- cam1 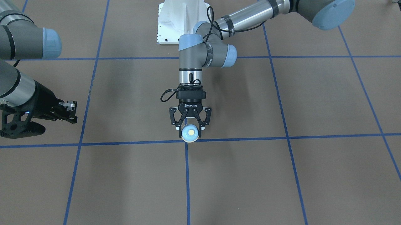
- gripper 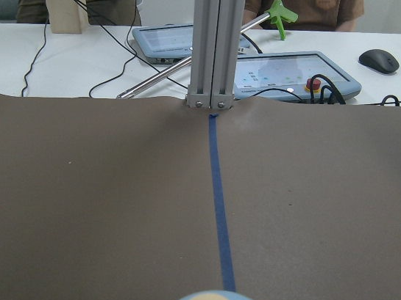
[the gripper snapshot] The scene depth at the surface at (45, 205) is 34 cm.
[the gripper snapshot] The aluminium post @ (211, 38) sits 44 cm from the camera.
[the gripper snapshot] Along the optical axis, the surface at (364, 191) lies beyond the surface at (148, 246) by 7 cm.
